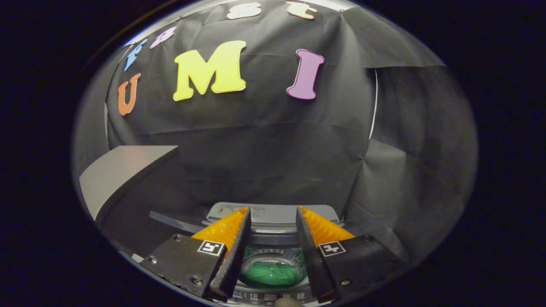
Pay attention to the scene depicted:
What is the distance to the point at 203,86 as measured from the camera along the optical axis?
1.295ft

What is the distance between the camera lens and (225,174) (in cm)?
53.0

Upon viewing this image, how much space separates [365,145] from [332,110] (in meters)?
0.23

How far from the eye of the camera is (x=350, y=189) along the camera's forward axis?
1.880 feet

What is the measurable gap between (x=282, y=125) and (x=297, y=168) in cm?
19.8

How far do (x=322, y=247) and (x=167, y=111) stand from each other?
694 millimetres

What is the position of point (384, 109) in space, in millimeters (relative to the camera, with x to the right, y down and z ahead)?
(480, -235, 431)

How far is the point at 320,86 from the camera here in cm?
44.4

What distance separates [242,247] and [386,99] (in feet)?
2.33

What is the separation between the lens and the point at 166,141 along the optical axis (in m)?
0.49

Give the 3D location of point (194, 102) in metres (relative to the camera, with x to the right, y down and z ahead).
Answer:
(-0.321, -0.234, 0.424)

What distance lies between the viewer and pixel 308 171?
1.782 ft

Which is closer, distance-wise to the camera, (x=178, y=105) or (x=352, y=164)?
(x=178, y=105)

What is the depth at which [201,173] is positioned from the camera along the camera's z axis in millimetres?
524

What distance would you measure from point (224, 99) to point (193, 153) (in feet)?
0.94

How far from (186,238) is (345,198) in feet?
2.24

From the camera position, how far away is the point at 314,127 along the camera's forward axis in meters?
0.49

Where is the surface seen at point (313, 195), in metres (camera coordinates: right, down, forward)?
(0.162, 0.205, 0.569)

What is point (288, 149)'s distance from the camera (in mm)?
514

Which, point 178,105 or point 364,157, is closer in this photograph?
point 178,105
